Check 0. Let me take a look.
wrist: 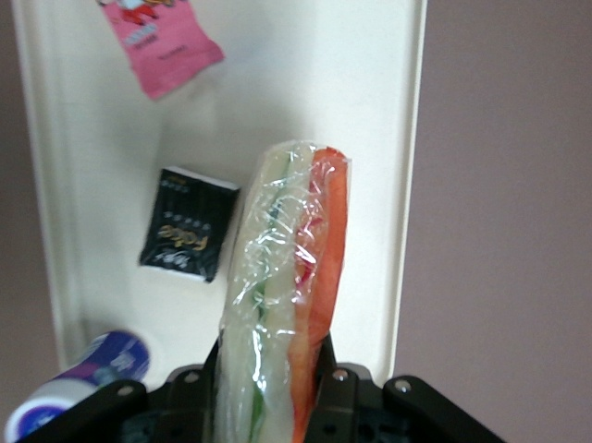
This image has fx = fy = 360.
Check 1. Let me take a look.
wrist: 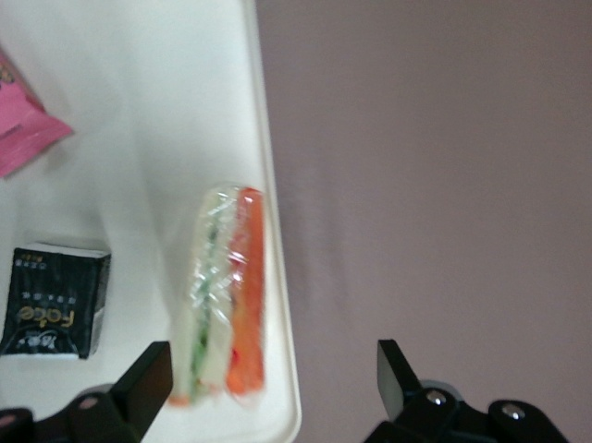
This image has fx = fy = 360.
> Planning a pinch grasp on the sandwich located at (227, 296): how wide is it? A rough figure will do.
Approximately 5cm.
